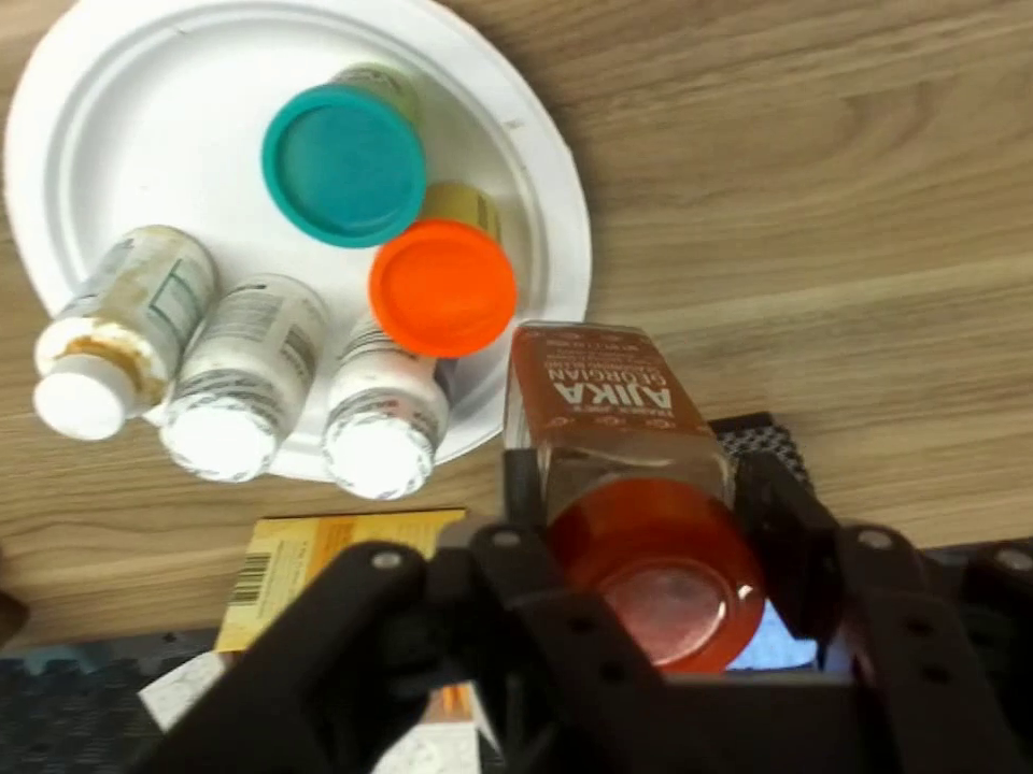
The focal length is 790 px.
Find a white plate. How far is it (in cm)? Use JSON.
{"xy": [163, 79], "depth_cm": 27.8}
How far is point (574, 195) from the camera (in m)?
0.28
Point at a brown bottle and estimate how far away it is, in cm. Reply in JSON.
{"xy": [646, 541], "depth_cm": 13.6}
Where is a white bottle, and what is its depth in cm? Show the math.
Pixel: (114, 340)
Endpoints: (76, 296), (174, 375)
Apparent size = sqrt((174 - 76)^2 + (375 - 296)^2) = 126 px
Physical size ≈ 4.1 cm
Depth = focal length * physical size / apparent size = 790 * 4.1 / 126 = 25.7 cm
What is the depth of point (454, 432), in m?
0.35
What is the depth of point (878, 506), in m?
0.40
